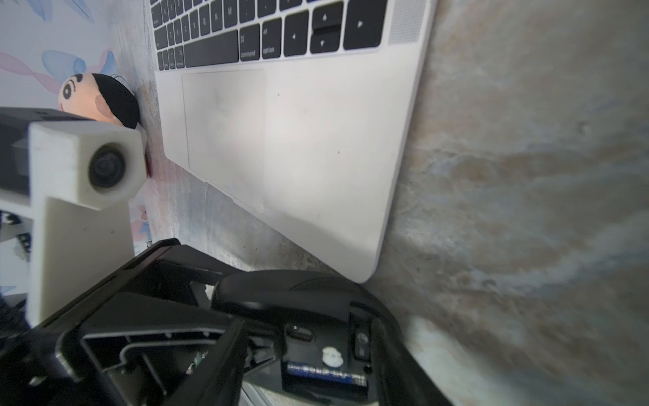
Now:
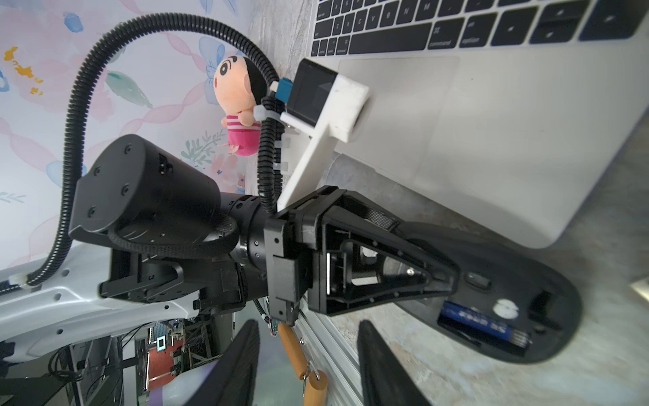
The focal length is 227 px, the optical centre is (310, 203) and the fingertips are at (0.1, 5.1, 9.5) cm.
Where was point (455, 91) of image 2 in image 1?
[270, 108]
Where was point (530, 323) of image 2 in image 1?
[359, 365]
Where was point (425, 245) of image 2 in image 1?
[240, 308]
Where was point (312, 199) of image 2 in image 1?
[104, 284]
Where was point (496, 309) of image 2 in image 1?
[325, 360]
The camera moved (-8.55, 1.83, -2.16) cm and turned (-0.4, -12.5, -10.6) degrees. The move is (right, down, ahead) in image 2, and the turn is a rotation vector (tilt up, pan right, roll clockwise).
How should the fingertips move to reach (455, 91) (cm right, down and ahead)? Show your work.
Match in image 1: (270, 108)
Lens distortion: small
Without the rotation = (270, 108) rotated by (0.4, 12.5, 10.6) degrees = (338, 106)
Disparity in x = 338 - 455 = -117 px
Pixels from centre = 338 - 310 = 28 px
Depth = (focal length * move right - pixels from centre * move ahead) / disparity = (227 * (-8.55) - 28 * (-2.16)) / (-117) = (-1940.85 - (-60.48)) / (-117) = -1880.37 / (-117) = 16.1 cm
Right of the camera: about 10.3 cm
Down from the camera: about -7.4 cm
From the fingertips = (right, down, depth) - fingertips = (10.3, -7.4, 16.1) - (0.1, 5.1, 9.5) = (10.2, -12.5, 6.6) cm
Is that point where the fingertips would close? no
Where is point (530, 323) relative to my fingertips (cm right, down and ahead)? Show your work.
Match in image 1: (359, 365)
Lens distortion: small
Without the rotation = (359, 365) rotated by (0.4, 12.5, 10.6) degrees = (380, 383)
Disparity in x = 380 - 530 = -150 px
Pixels from centre = 380 - 310 = 70 px
Depth = (focal length * move right - pixels from centre * move ahead) / disparity = (227 * (-8.55) - 70 * (-2.16)) / (-150) = (-1940.85 - (-151.2)) / (-150) = -1789.65 / (-150) = 11.9 cm
Right of the camera: about 11.6 cm
Down from the camera: about 5.9 cm
From the fingertips = (right, down, depth) - fingertips = (11.6, 5.9, 11.9) - (0.1, 5.1, 9.5) = (11.5, 0.8, 2.4) cm
Is that point where the fingertips would close? no
